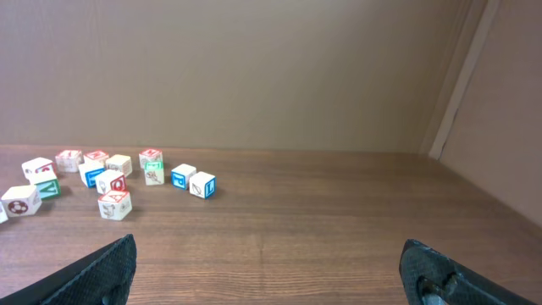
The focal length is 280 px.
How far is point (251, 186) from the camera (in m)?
0.496
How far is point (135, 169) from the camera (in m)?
0.517
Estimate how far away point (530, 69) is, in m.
0.491
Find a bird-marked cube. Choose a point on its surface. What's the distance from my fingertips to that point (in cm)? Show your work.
Where the fingertips would meet: pixel (267, 252), depth ≈ 9.5 cm
Bird-marked cube: pixel (21, 200), depth ≈ 36.6 cm
Ahead = object depth - fingertip depth = 36.6 - 9.5 = 27.1 cm
Right of the fingertips ≈ -33.2 cm
Down from the fingertips ≈ 3.1 cm
Total distance = sqrt(ahead^2 + right^2 + down^2) = sqrt(27.1^2 + (-33.2)^2 + 3.1^2) = 43.0 cm
